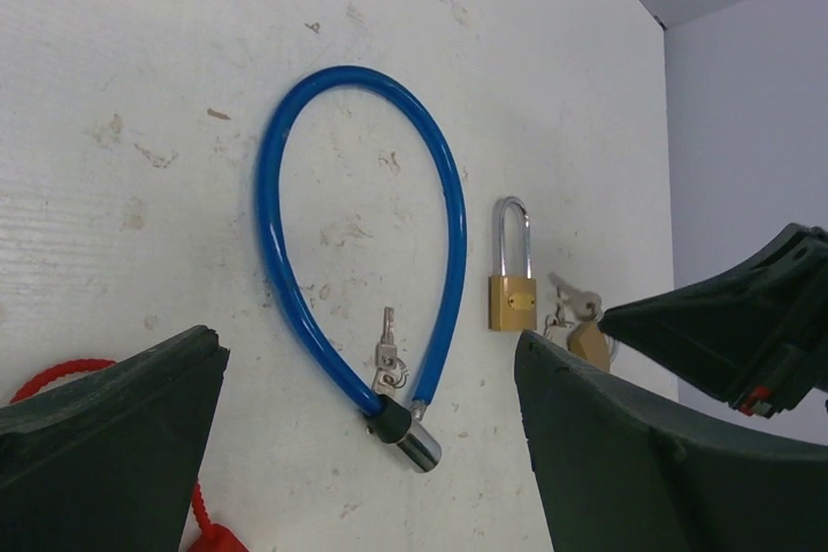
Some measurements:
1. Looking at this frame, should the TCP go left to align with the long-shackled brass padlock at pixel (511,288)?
No.
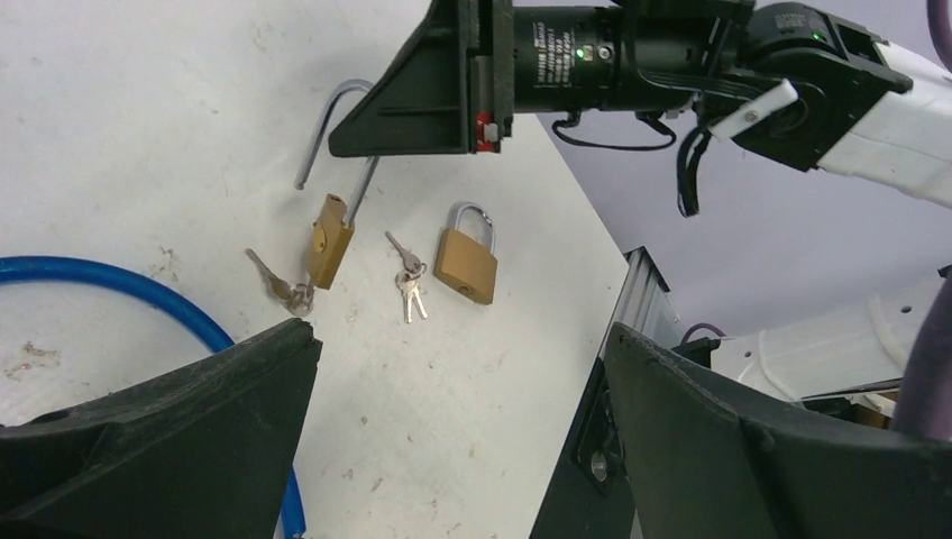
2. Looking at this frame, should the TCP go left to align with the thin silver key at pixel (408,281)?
Yes.
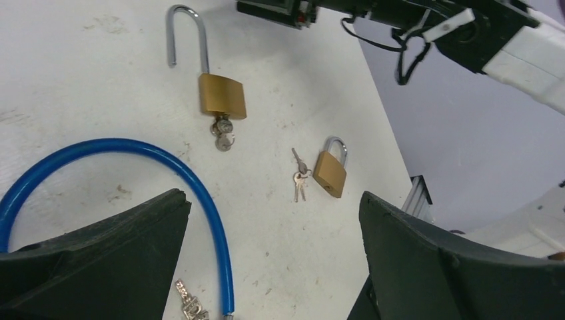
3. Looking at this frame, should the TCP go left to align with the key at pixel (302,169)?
No.
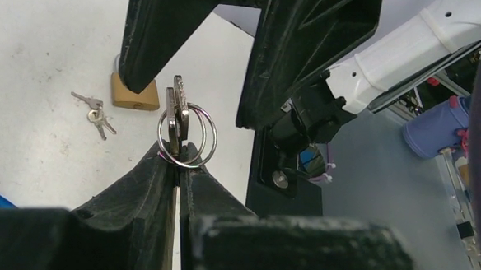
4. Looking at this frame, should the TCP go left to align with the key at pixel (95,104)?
Yes.
